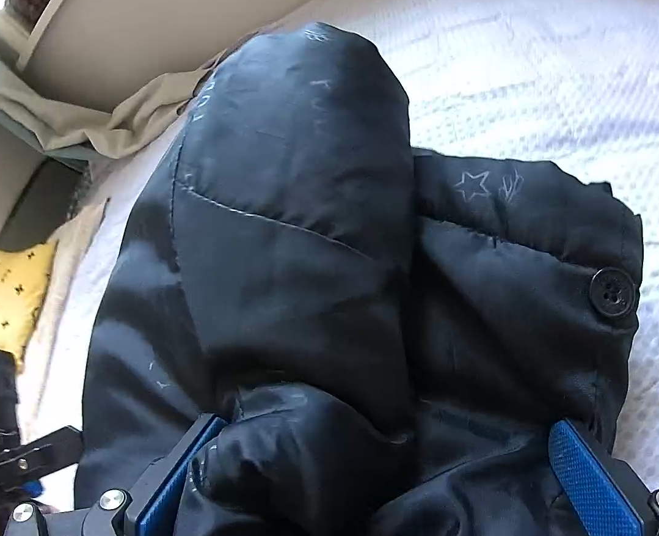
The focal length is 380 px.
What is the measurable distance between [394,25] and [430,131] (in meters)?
0.23

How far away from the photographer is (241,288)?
0.11 m

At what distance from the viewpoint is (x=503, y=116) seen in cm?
22.3

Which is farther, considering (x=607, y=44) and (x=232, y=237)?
(x=607, y=44)

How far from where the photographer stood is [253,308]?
0.11 meters

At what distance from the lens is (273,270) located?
0.360ft

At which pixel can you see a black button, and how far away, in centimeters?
(612,291), 8.5 centimeters

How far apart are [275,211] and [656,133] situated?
23.4 cm

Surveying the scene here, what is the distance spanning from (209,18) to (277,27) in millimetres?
205

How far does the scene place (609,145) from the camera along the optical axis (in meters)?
0.18

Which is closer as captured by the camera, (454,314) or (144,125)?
(454,314)

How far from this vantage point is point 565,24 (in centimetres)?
23.3

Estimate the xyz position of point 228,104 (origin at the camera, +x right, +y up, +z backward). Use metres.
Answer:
(-0.044, 0.068, -0.143)

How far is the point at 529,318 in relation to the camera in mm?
94

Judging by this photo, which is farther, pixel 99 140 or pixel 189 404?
pixel 99 140

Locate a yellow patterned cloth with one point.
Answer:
[14,293]

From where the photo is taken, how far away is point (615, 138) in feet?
0.57

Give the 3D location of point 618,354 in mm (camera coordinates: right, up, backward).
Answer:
(84, -24, -84)

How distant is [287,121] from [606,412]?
0.472 feet

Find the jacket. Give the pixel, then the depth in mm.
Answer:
(319, 261), 108 mm
